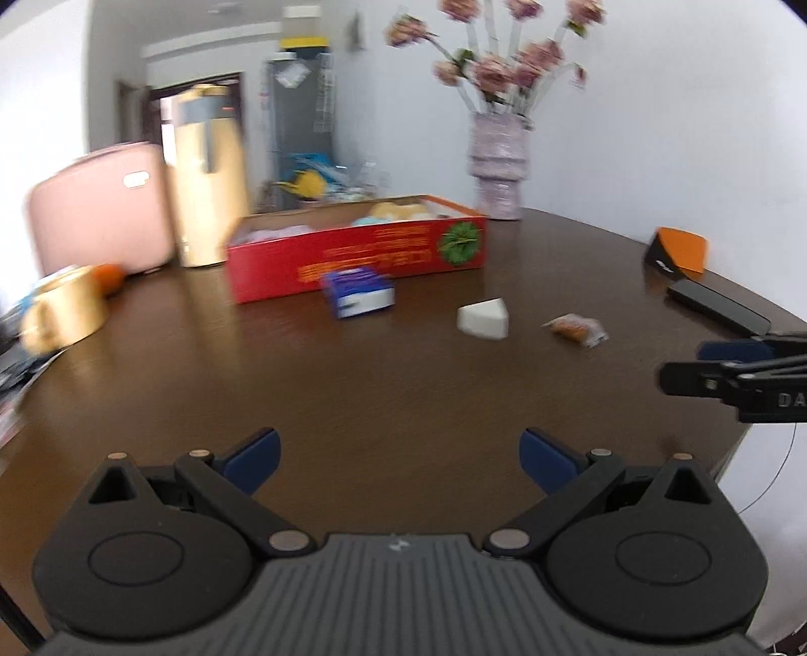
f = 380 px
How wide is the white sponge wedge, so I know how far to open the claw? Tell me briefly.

0.032 meters, roughly.

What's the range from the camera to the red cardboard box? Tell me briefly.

Roughly 0.460 meters.

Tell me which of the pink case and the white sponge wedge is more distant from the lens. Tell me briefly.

The pink case lies farther out.

